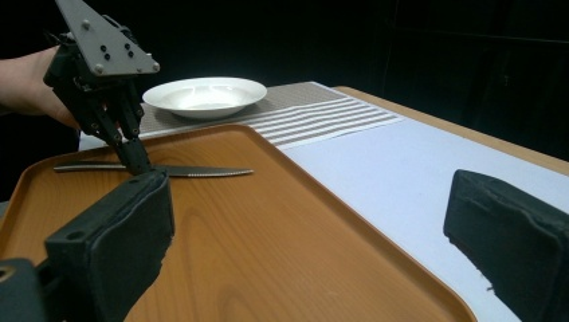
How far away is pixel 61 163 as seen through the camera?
13.49 inches

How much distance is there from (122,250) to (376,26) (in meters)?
1.243

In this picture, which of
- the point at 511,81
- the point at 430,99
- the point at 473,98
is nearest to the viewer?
the point at 511,81

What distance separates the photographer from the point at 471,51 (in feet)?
3.512

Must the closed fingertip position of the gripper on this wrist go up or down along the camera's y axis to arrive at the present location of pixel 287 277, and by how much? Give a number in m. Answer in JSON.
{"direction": "down", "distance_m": 0.076}

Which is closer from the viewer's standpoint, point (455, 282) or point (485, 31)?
point (455, 282)

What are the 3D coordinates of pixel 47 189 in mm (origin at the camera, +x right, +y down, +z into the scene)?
(-247, 30, 302)

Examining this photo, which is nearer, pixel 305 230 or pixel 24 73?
pixel 305 230

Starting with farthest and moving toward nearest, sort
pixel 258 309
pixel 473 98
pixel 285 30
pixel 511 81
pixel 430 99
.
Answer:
pixel 430 99 → pixel 473 98 → pixel 511 81 → pixel 285 30 → pixel 258 309

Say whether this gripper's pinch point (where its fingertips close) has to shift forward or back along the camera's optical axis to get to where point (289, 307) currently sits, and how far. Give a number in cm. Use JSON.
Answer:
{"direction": "forward", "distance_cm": 7.4}

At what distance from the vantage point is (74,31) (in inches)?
9.07

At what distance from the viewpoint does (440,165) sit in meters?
0.362

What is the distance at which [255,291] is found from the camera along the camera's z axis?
0.196 meters

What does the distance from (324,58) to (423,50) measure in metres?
0.474

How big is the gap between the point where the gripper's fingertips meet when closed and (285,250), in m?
0.134

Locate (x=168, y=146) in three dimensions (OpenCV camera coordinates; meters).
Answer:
(-0.156, -0.019, 0.392)

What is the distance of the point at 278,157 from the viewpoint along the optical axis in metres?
0.355

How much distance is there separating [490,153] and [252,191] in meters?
0.325

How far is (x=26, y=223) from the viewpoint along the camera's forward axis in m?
0.255

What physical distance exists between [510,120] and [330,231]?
112.2cm

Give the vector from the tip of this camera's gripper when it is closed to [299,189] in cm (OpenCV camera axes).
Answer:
(0.8, 2.4, 19.3)

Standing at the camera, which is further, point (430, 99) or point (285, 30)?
point (430, 99)

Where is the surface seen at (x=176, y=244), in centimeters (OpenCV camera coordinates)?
(-8.7, 6.8, 23.4)

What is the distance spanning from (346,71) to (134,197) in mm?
1126

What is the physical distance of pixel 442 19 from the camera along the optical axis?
1.152 metres

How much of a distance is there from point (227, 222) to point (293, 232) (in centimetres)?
5.9

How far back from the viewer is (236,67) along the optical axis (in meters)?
0.851
